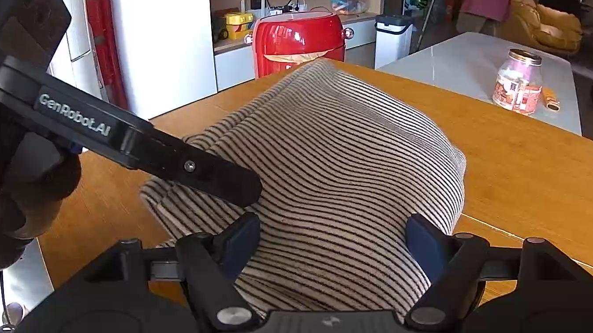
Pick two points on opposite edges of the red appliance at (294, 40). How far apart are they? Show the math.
Physical span ≈ 27.3 cm
Endpoints: (253, 49), (351, 29)
Apparent span = √((351 - 253)² + (49 - 29)²) = 100 px
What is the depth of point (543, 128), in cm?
39.3
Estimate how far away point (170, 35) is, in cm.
141.7
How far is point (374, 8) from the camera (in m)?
2.741
